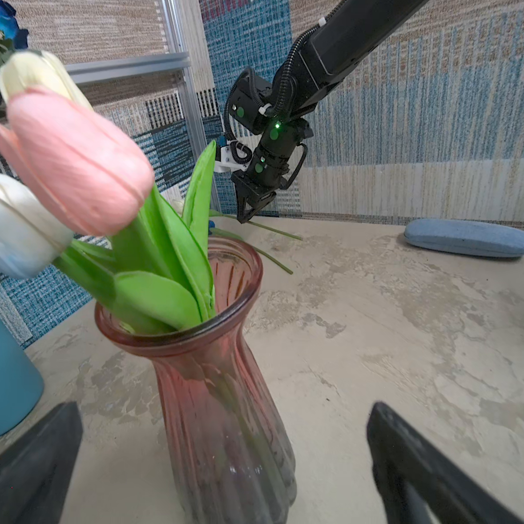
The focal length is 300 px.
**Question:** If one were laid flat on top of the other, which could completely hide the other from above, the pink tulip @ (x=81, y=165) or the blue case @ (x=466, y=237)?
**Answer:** The blue case.

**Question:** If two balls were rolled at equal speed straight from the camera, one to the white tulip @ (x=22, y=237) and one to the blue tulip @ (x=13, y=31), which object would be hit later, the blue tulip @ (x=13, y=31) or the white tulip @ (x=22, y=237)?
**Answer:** The blue tulip.

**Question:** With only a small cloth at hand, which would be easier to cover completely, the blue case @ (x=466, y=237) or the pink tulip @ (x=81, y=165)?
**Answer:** The pink tulip.

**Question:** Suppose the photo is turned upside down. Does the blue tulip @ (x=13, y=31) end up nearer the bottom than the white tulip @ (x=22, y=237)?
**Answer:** Yes.

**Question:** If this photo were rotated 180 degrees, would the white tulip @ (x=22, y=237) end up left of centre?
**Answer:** No.

